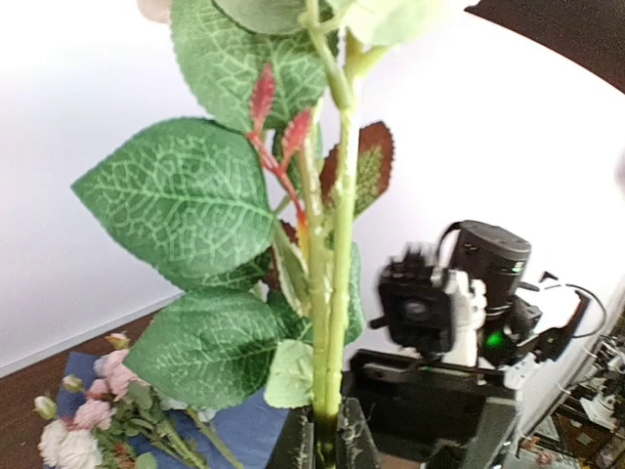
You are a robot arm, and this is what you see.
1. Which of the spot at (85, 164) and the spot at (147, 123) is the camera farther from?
the spot at (147, 123)
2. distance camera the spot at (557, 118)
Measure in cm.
58.1 cm
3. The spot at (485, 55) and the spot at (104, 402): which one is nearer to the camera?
the spot at (104, 402)
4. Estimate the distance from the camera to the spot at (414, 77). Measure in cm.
67.6 cm
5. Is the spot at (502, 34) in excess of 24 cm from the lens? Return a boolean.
true
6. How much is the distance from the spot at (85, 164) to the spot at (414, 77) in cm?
69.9 cm
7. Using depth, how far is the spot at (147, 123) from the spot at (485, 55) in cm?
74.0 cm
